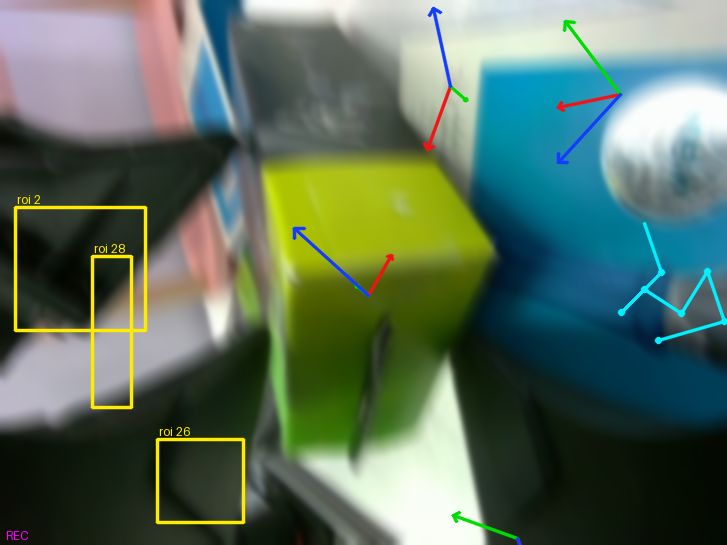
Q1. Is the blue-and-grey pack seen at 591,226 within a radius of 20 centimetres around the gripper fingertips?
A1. yes

